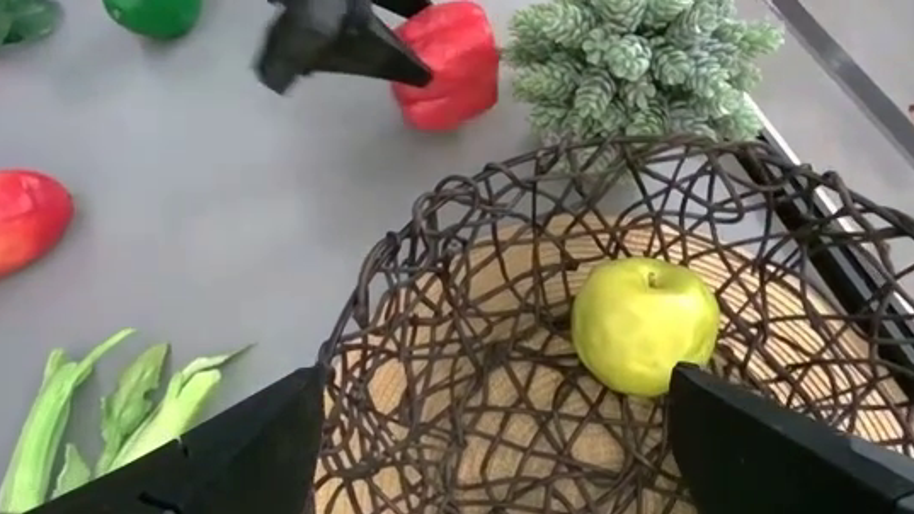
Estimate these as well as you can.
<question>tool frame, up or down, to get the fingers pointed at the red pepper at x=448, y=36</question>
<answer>Up</answer>
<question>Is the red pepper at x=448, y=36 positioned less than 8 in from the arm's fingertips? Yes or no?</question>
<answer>No</answer>
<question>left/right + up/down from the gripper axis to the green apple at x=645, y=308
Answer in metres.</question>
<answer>Right: 0.082 m, then down: 0.043 m</answer>
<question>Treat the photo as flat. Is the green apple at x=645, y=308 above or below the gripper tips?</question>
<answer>Above</answer>
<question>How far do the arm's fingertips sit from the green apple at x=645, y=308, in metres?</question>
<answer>Around 0.181 m</answer>
